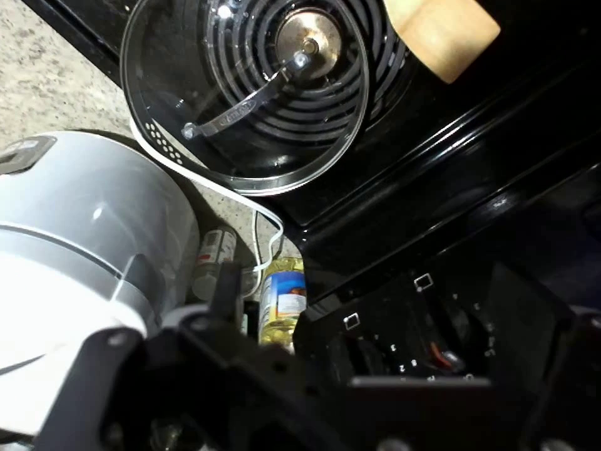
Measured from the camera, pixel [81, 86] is 19.3 inches away.
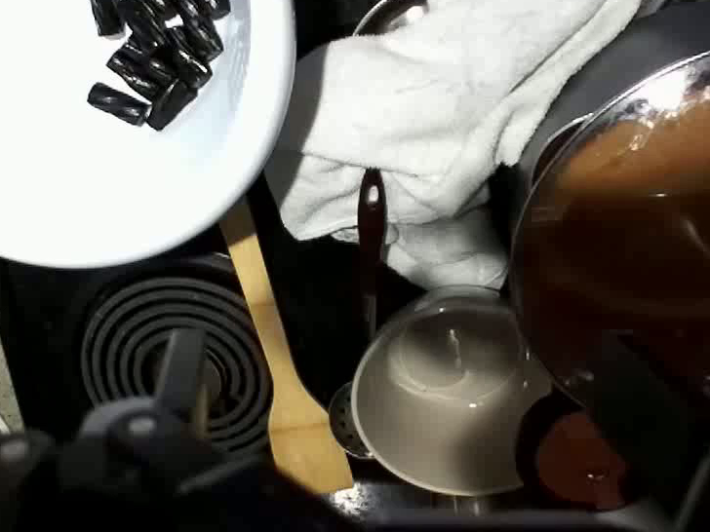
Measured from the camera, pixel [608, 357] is 6.4 inches away.
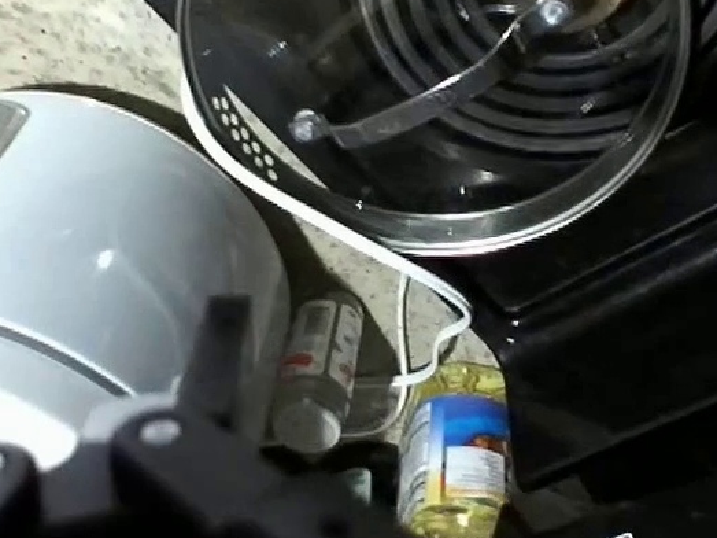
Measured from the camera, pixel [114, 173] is 19.8 inches away.
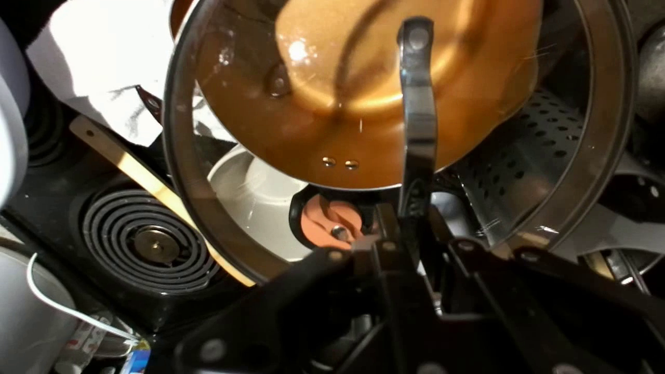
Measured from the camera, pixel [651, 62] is 15.1 inches away.
